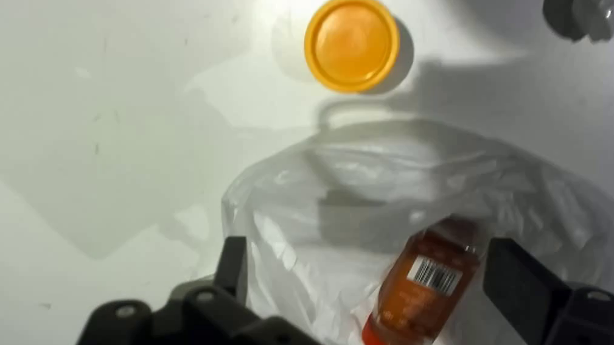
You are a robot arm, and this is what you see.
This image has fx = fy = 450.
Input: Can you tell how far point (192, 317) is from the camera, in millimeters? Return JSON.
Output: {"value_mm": 106}
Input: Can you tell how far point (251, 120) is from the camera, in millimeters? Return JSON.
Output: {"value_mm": 326}
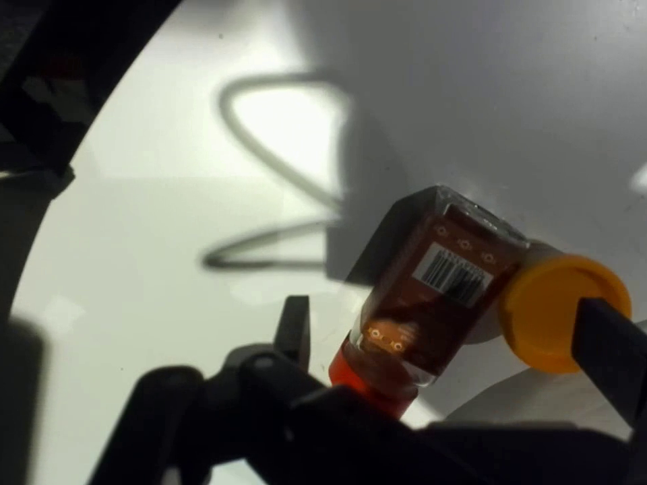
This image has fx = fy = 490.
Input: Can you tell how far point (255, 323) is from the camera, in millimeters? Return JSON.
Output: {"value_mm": 271}
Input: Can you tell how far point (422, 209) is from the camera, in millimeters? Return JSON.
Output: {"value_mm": 244}
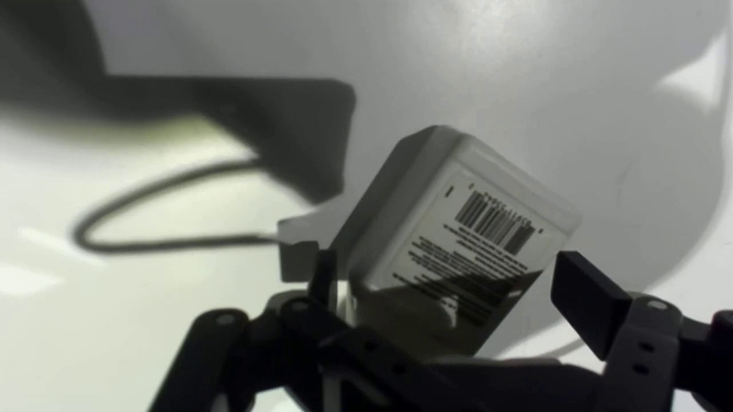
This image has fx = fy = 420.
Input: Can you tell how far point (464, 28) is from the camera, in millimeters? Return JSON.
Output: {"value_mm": 158}
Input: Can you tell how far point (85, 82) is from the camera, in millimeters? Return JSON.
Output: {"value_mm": 146}
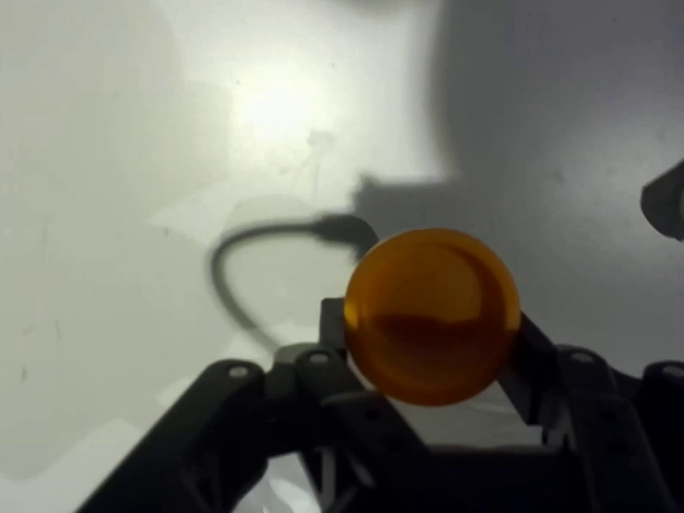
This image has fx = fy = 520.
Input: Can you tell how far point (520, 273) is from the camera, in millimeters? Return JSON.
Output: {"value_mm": 257}
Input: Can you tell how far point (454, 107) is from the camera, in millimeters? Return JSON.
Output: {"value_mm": 241}
